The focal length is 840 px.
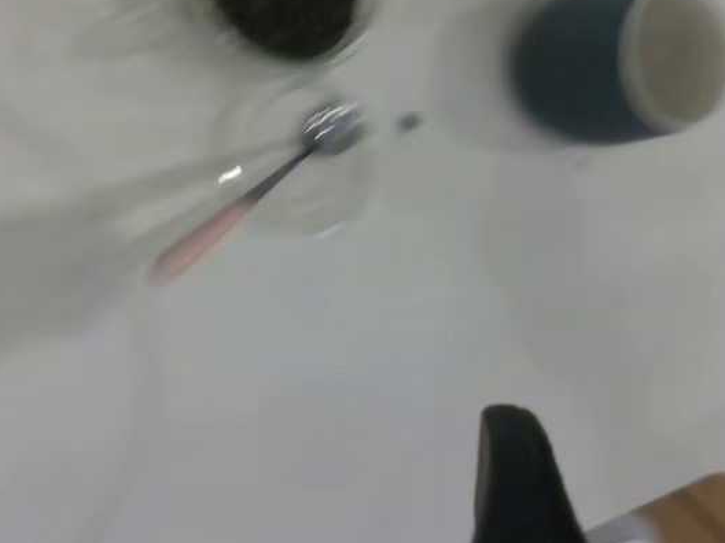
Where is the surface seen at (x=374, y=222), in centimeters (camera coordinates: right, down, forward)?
(0.7, -2.7, 46.8)

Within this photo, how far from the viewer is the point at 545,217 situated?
0.520 meters

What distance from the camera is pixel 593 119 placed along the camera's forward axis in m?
0.453

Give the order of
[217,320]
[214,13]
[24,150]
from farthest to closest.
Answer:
[217,320], [24,150], [214,13]

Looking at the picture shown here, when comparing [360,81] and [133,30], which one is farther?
[360,81]

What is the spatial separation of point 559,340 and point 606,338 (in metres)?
0.038

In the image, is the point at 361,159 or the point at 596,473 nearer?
the point at 361,159

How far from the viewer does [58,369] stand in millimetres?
404

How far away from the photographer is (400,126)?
469 millimetres

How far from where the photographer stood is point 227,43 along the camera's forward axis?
13.64 inches

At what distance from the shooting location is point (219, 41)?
41.7cm

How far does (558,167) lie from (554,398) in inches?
5.75

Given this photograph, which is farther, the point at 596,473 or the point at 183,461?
the point at 596,473

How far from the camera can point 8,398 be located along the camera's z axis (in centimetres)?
39.6

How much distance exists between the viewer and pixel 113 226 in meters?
0.407

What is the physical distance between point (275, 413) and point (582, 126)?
230 mm

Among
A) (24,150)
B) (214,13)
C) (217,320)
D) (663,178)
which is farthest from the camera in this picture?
(663,178)

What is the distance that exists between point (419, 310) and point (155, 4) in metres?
0.217

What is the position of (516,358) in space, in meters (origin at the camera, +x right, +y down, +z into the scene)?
(0.096, 0.054, 0.522)

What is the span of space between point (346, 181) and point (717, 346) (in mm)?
309

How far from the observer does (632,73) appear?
1.386 ft

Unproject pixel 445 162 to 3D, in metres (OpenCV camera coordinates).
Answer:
(0.048, -0.063, 0.484)

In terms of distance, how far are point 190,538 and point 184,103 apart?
0.226 metres
